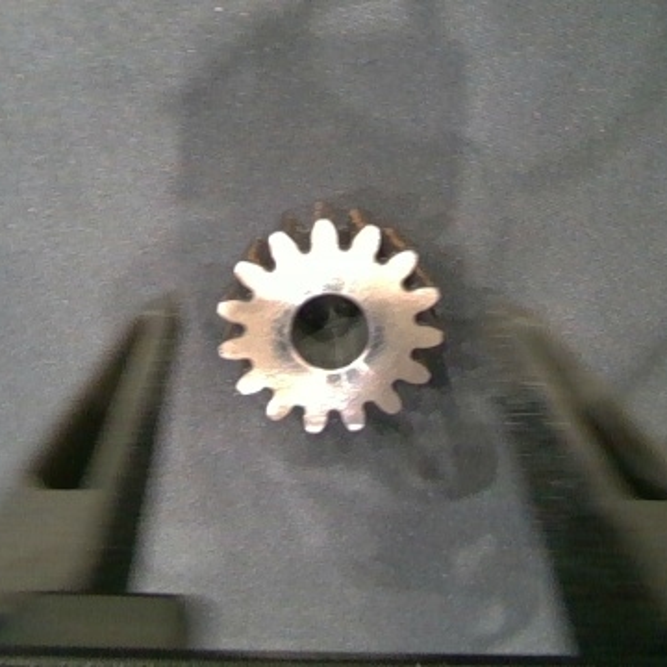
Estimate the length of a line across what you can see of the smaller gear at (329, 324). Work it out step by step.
Actual size ≈ 3.8 cm
Endpoints: (284, 233), (367, 400)
Size in the image = sqrt((367 - 284)^2 + (400 - 233)^2) = 186 px
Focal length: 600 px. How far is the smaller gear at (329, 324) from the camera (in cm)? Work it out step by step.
Distance = focal length * actual size / size in the image = 600 * 3.8 / 186 = 12.3 cm
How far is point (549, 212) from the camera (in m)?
0.129
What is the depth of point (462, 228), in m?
0.131
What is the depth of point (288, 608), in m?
0.169
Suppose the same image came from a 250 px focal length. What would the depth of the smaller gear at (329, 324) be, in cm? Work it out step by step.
Distance = focal length * actual size / size in the image = 250 * 3.8 / 186 = 5.1 cm
